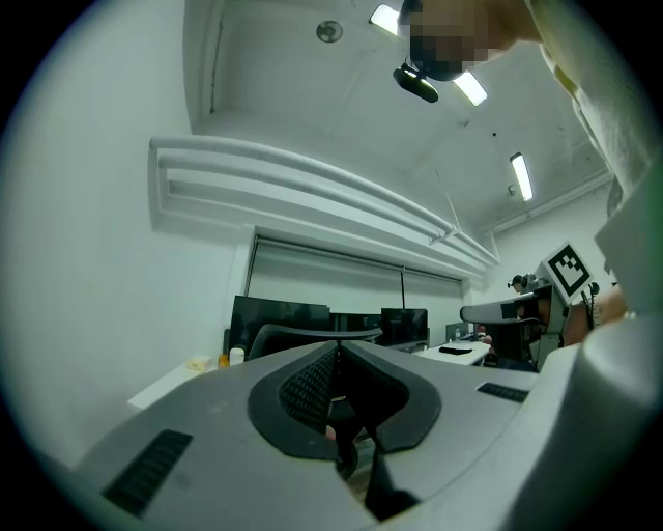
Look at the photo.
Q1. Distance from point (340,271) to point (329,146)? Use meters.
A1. 1.496

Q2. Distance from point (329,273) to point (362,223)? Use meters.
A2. 0.578

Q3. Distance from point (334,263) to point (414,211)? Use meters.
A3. 0.910

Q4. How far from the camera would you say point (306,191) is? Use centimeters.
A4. 107.8

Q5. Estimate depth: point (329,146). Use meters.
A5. 1.624

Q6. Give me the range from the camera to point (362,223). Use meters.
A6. 1.455

